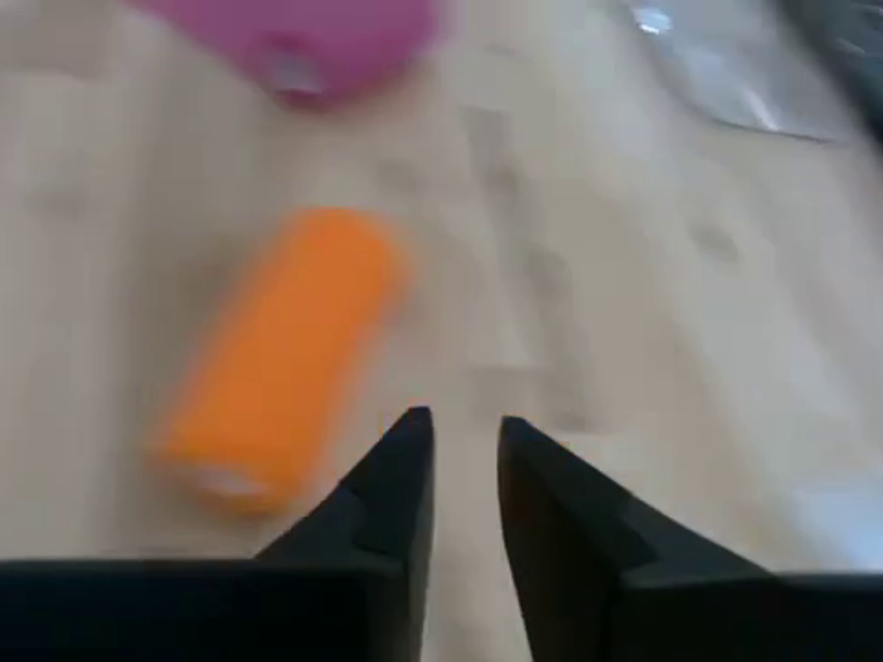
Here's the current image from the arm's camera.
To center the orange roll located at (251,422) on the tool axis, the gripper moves 6 centimeters left and 3 centimeters down.
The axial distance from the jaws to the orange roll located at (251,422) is 5 centimeters.
